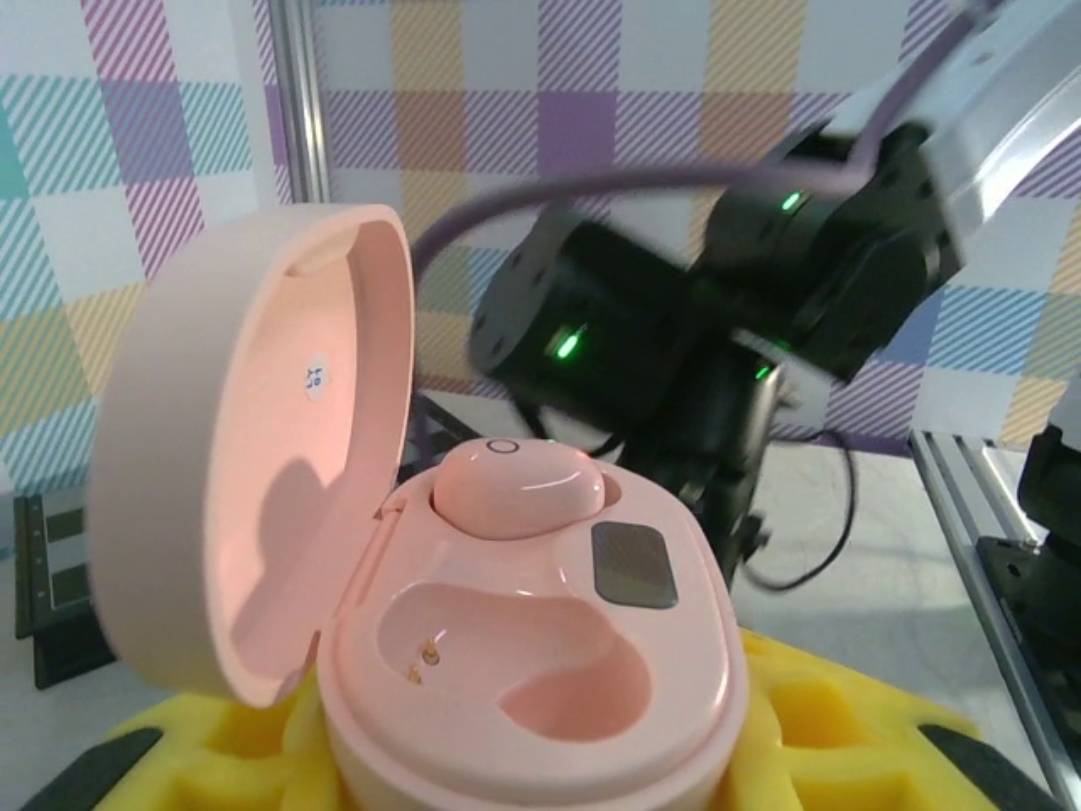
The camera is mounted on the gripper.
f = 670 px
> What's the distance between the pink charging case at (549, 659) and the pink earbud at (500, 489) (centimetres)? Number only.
2.2
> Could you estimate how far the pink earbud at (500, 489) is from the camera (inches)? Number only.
3.1
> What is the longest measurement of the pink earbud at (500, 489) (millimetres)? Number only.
21
